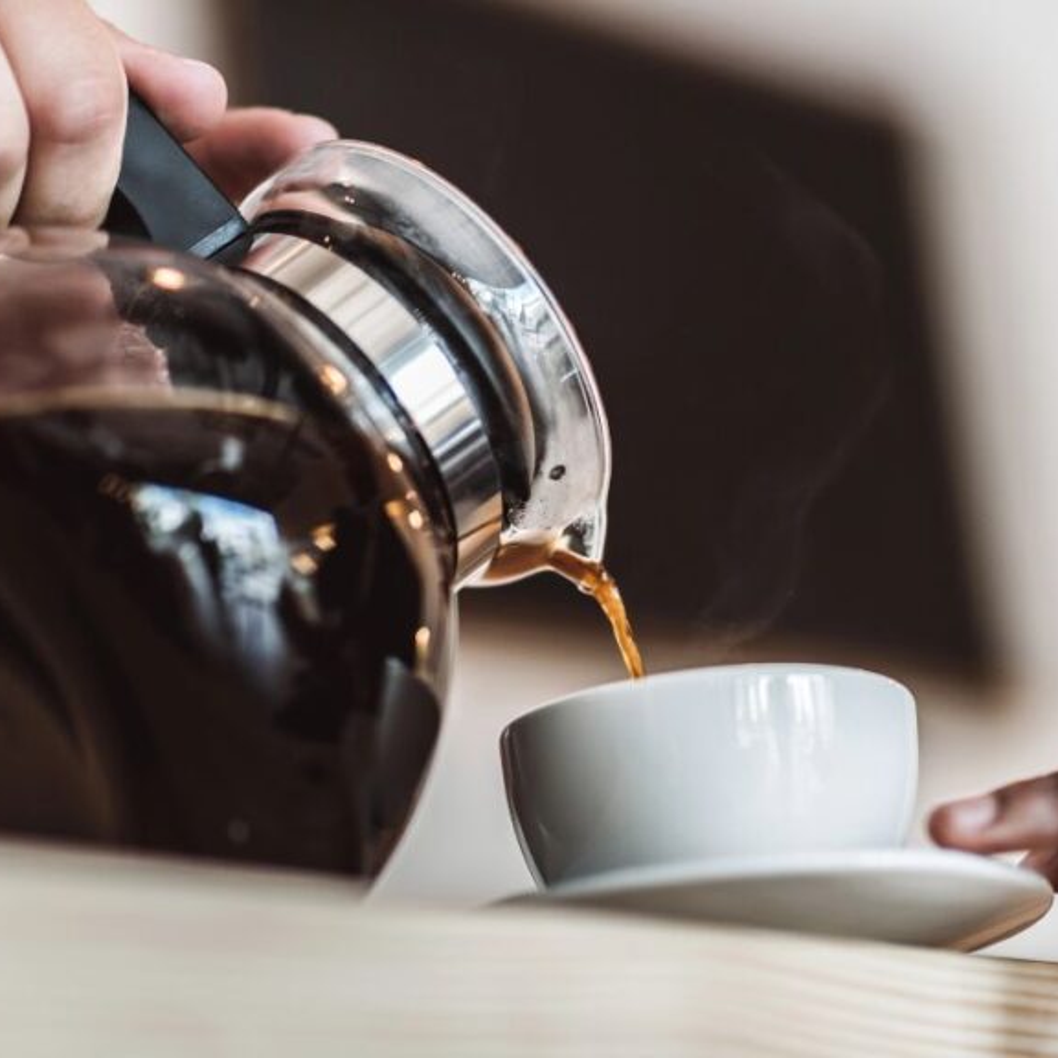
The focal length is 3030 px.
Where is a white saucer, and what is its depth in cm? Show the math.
Location: (827, 895)
Endpoints: (504, 902), (1053, 899)
Size in pixels = √((1053 − 504)² + (902 − 899)²) = 549 px
Actual size ≈ 11.9 cm
Depth = focal length × actual size ÷ size in pixels = 3030 × 11.9 ÷ 549 = 65.7 cm
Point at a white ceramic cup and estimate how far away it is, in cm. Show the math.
Location: (711, 770)
Endpoints: (507, 794), (913, 748)
Size in pixels = √((913 − 507)² + (794 − 748)²) = 409 px
Actual size ≈ 9.8 cm
Depth = focal length × actual size ÷ size in pixels = 3030 × 9.8 ÷ 409 = 72.6 cm
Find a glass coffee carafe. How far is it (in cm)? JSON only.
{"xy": [168, 509], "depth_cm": 64.1}
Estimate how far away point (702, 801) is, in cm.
71.9
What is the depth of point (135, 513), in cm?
63.9
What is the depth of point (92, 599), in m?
0.63
